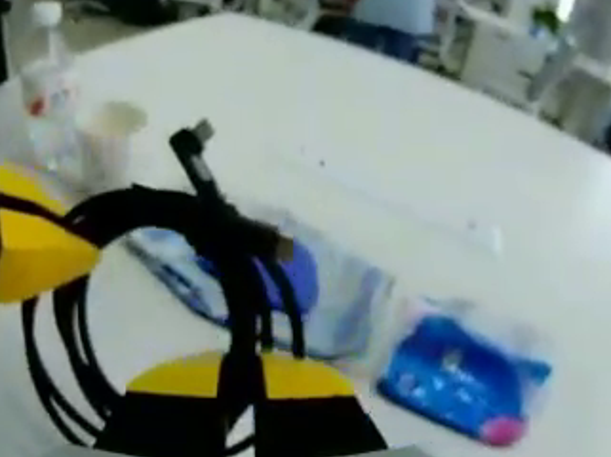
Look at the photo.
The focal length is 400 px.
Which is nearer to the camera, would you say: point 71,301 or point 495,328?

I'd say point 71,301.

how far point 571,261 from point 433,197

Looks like 218 mm.

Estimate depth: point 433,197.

Point 433,197 sits about 482 mm away.

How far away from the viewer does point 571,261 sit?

Point 571,261 sits about 447 mm away.

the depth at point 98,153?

I'd say 307 mm.

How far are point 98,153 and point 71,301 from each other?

Estimated: 206 mm.

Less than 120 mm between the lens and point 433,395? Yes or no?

no

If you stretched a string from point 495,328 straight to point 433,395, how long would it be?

69 mm or so.

